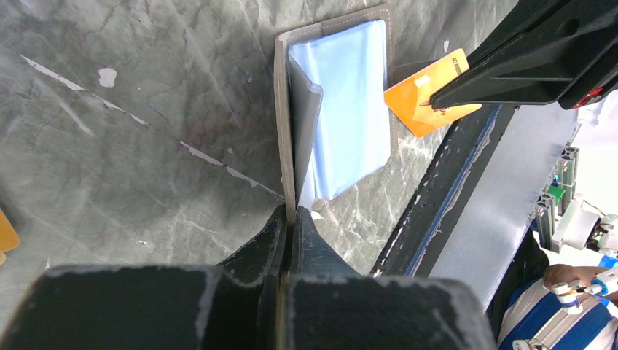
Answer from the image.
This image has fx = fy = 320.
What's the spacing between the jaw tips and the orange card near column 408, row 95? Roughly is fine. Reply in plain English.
The gap from the gripper tips to the orange card near column 408, row 95 is around 5 inches.
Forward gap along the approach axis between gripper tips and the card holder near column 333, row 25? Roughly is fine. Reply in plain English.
Measured along the approach axis, the fingertips are short of the card holder near column 333, row 25 by 4 inches.
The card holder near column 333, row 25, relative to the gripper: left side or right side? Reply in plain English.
The card holder near column 333, row 25 lies to the gripper's right.
